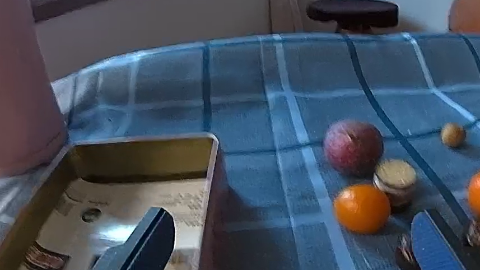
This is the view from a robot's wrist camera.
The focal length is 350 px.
estimated width of the purple-red round fruit near [354, 145]:
5.1 cm
